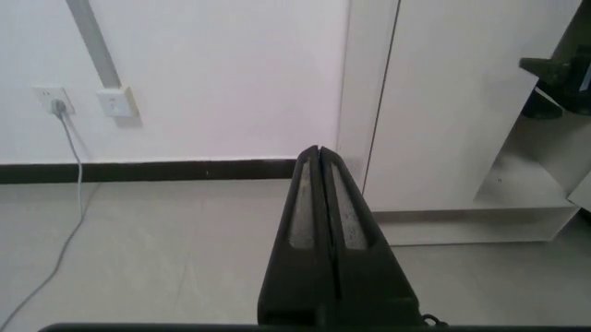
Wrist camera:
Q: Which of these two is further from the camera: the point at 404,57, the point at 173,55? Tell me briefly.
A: The point at 173,55 is deeper.
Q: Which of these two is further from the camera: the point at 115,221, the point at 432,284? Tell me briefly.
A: The point at 115,221 is deeper.
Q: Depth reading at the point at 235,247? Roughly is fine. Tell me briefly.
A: Depth: 60 centimeters.
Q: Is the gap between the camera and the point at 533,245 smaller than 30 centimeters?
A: no
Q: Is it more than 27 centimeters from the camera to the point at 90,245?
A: yes
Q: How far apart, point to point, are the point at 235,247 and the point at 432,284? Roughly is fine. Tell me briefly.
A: Straight line: 38 centimeters.
